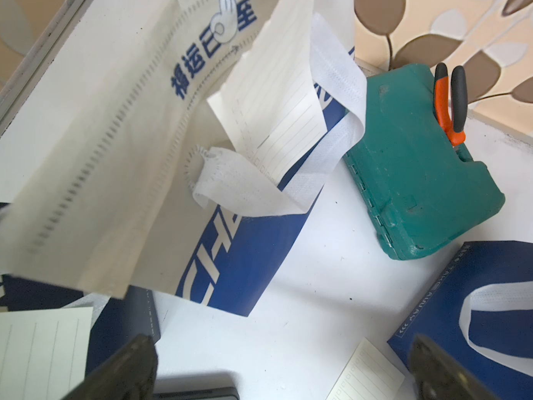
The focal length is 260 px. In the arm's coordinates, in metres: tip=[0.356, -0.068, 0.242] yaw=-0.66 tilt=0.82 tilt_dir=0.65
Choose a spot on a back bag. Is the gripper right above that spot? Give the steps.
Back bag: at (245, 259)
Where the gripper would land: (231, 310)
Offset right in the image ≈ -0.003 m
Offset up in the image ≈ 0.040 m
Image right, in the arm's axes = (cos(yaw), sin(yaw)) = (cos(-0.66), sin(-0.66)) = (0.790, -0.613)
Image up, in the arm's axes = (-sin(yaw), cos(yaw)) = (0.613, 0.790)
Move = offset right * image right + offset up * image up = -0.003 * (0.790, -0.613) + 0.040 * (0.613, 0.790) = (0.022, 0.033) m
Target = tip + move = (0.356, -0.068) + (0.022, 0.033) = (0.378, -0.035) m
Distance to move = sqrt(0.022^2 + 0.033^2) = 0.040 m
Lined up (within 0.02 m)? 0.040 >= 0.02, so no
